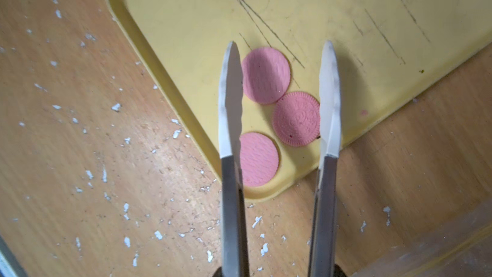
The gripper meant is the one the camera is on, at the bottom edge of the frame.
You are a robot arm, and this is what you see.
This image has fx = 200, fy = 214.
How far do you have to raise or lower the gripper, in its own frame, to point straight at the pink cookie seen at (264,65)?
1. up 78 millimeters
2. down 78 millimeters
1
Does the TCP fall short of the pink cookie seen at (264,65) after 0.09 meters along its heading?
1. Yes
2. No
1
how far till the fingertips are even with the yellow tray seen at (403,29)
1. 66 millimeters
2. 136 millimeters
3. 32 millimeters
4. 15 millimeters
2
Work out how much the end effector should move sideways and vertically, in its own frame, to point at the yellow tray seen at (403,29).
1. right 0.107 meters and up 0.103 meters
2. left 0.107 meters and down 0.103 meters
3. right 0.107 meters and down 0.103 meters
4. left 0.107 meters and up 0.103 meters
1
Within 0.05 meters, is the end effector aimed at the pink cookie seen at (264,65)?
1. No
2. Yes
1
